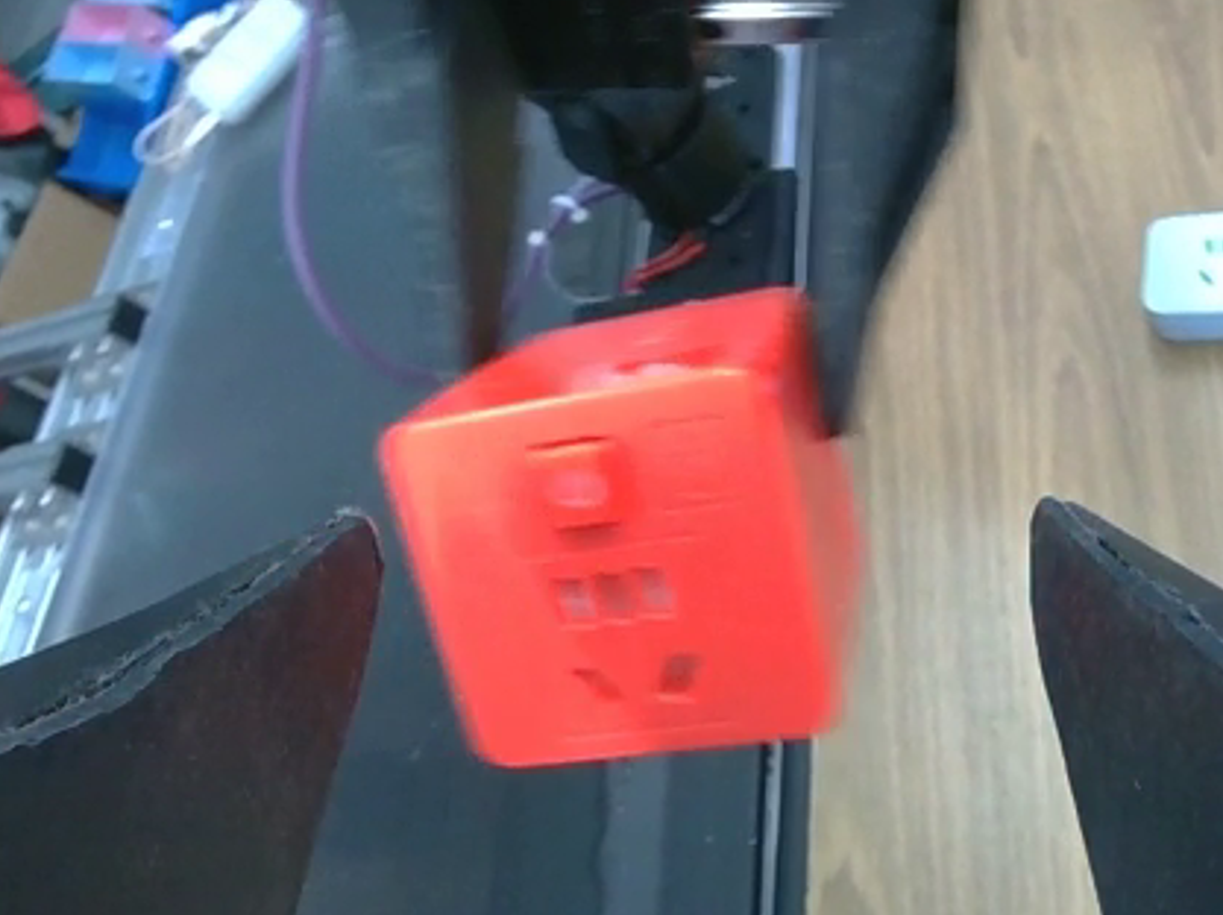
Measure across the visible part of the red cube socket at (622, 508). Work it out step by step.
True span: about 7.2 cm
Edges: (585, 328), (672, 750)
Span in the image = sqrt((672 - 585)^2 + (750 - 328)^2) = 431 px
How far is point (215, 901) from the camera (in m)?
0.105
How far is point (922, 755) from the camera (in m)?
0.433
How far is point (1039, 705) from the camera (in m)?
0.422
